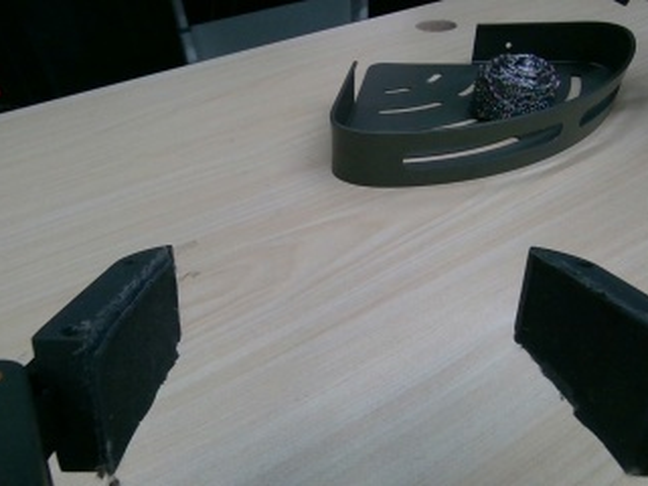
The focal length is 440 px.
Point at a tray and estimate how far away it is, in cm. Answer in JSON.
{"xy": [448, 167], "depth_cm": 29.0}
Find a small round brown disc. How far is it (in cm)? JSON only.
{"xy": [436, 27], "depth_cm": 52.6}
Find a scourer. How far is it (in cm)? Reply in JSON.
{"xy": [513, 88], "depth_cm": 32.4}
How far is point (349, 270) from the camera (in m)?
0.245
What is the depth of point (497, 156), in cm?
29.5
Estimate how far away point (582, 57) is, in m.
0.407
